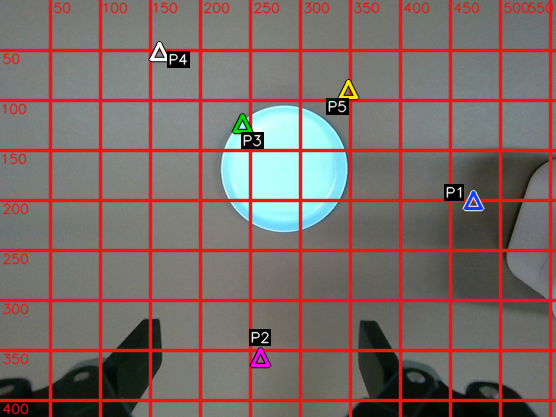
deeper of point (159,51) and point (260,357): point (260,357)
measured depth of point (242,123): 48.5 cm
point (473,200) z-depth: 51.9 cm
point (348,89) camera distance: 48.6 cm
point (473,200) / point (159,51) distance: 51.9 cm
